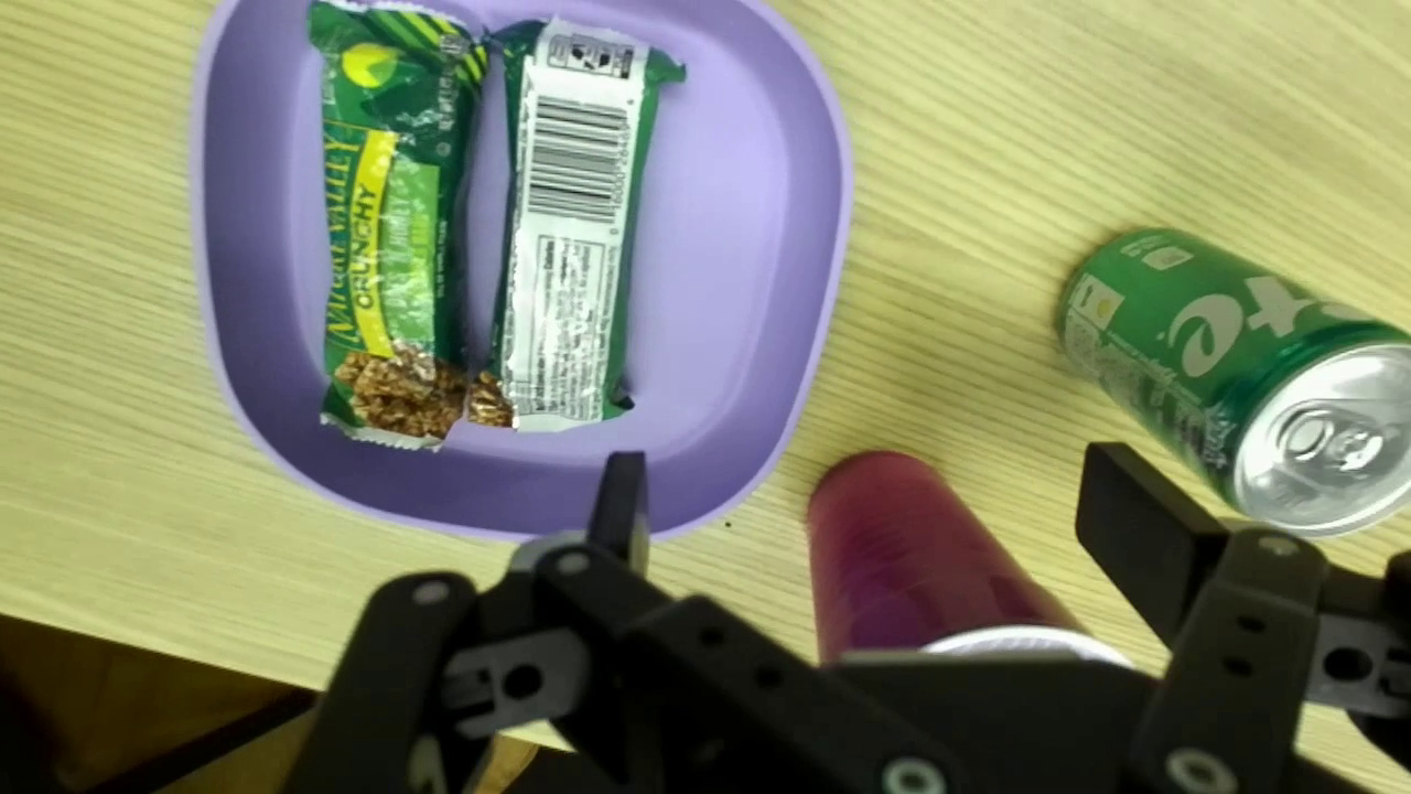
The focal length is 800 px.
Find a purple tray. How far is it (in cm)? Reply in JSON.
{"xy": [746, 191], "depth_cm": 26.1}
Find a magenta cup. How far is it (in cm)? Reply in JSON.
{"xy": [923, 586], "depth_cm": 22.4}
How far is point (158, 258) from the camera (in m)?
0.258
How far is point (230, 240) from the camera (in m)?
0.236
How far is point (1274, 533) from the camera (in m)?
0.116
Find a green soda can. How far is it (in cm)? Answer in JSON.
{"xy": [1251, 367], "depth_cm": 19.7}
